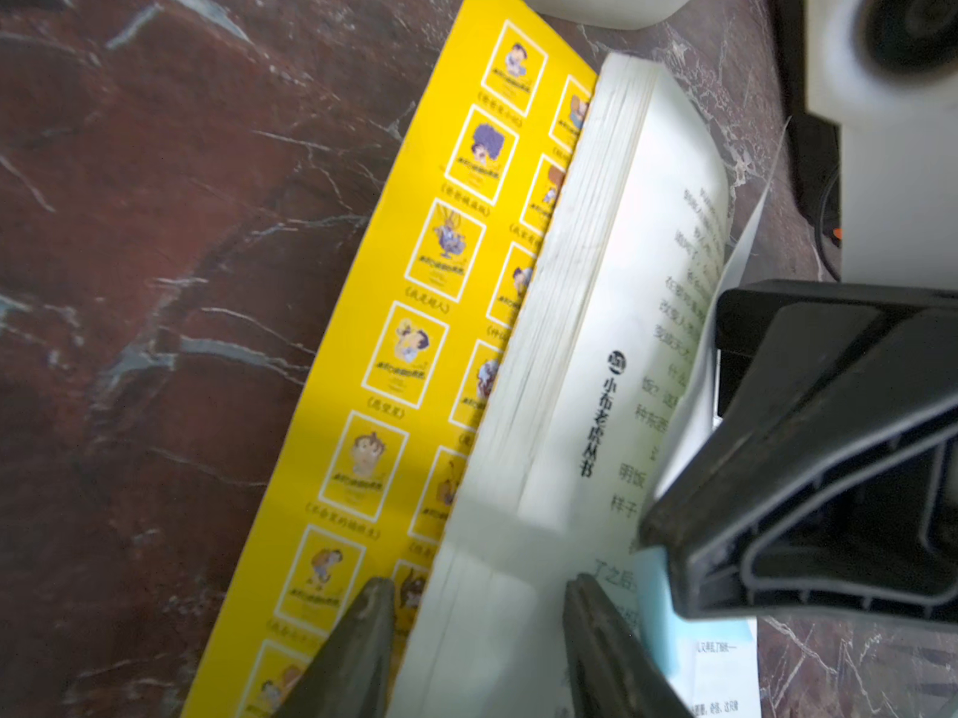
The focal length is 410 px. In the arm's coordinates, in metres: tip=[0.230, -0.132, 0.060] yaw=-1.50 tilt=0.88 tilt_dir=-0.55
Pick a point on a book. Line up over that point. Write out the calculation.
Book: pixel (468, 470)
Where the gripper would land: (477, 591)
Offset right in the picture: about -0.002 m
Offset up in the picture: about 0.025 m
Picture right, in the arm's axes = (cos(yaw), sin(yaw)) = (cos(-1.50), sin(-1.50)) = (0.071, -0.997)
Picture up, in the arm's axes = (-sin(yaw), cos(yaw)) = (0.997, 0.071)
Move = offset right * picture right + offset up * picture up = -0.002 * (0.071, -0.997) + 0.025 * (0.997, 0.071) = (0.025, 0.004) m
Goal = tip + move = (0.230, -0.132) + (0.025, 0.004) = (0.255, -0.128) m
Length of the move = sqrt(0.025^2 + 0.004^2) = 0.025 m
Lined up already (within 0.02 m)? 0.025 >= 0.02, so no
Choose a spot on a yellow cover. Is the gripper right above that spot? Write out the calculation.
Yellow cover: pixel (355, 505)
Where the gripper would land: (477, 591)
Offset right in the picture: about -0.026 m
Offset up in the picture: about 0.018 m
Picture right, in the arm's axes = (cos(yaw), sin(yaw)) = (cos(-1.50), sin(-1.50)) = (0.071, -0.997)
Picture up, in the arm's axes = (-sin(yaw), cos(yaw)) = (0.997, 0.071)
Move = offset right * picture right + offset up * picture up = -0.026 * (0.071, -0.997) + 0.018 * (0.997, 0.071) = (0.016, 0.027) m
Goal = tip + move = (0.230, -0.132) + (0.016, 0.027) = (0.246, -0.105) m
Length of the move = sqrt(0.016^2 + 0.027^2) = 0.031 m
Lined up (within 0.02 m)? 0.031 >= 0.02, so no
